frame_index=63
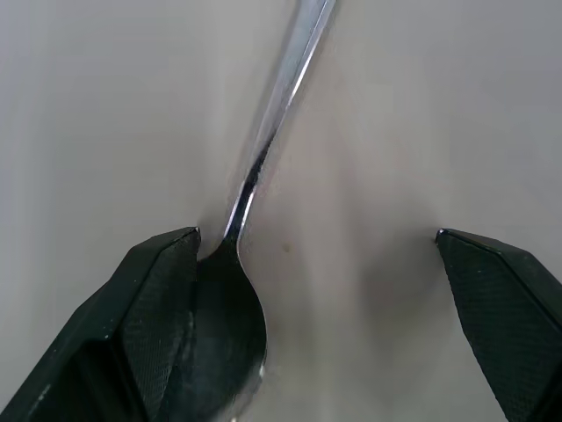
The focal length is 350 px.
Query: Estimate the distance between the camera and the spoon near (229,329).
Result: That's 3.7 inches.
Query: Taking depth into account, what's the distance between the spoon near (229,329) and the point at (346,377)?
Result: It's about 1.4 inches.
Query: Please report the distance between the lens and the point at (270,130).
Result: Roughly 4.1 inches.
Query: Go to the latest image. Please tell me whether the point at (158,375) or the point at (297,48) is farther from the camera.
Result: The point at (297,48) is the more distant one.
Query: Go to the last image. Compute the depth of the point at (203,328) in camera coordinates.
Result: 3.7 inches, roughly.
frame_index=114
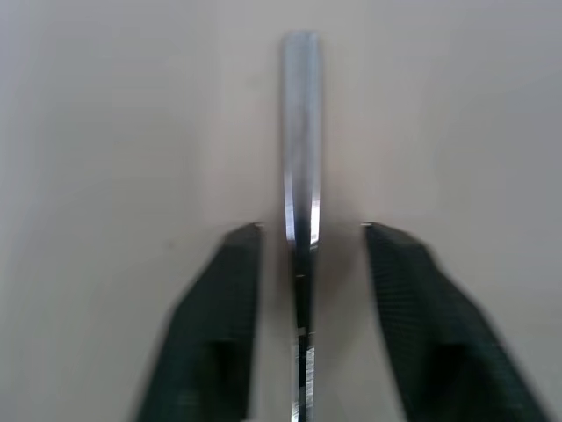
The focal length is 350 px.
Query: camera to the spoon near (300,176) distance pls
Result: 3.9 inches, roughly.
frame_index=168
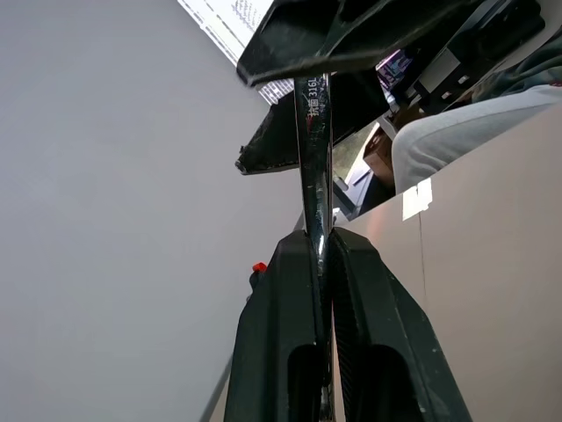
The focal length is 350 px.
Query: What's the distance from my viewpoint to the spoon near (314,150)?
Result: Maybe 4.0 inches.
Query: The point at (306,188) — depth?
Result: It's 4.0 inches away.
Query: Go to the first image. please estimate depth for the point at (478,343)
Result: About 3.2 inches.
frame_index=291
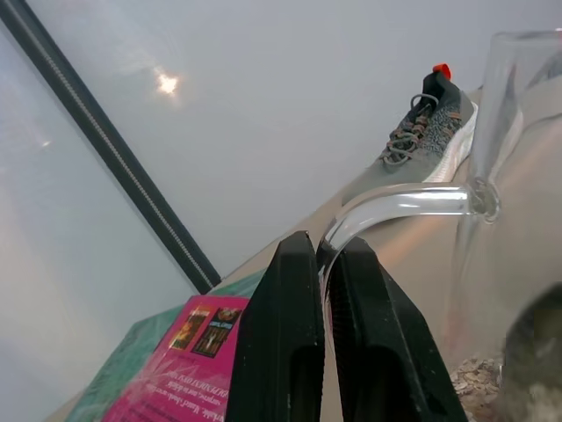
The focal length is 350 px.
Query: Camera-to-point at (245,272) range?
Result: 20.8 inches.
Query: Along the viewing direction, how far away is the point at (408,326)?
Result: Around 2.5 inches.
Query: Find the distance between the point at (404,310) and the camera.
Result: Roughly 2.7 inches.
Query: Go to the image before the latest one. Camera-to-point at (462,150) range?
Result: Looks like 29.9 inches.
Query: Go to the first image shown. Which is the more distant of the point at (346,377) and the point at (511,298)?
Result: That's the point at (346,377).
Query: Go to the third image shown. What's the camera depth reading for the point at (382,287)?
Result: That's 2.7 inches.
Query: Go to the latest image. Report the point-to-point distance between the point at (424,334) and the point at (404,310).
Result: Close to 0.2 inches.
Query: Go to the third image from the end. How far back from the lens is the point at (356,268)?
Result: Roughly 3.8 inches from the viewpoint.
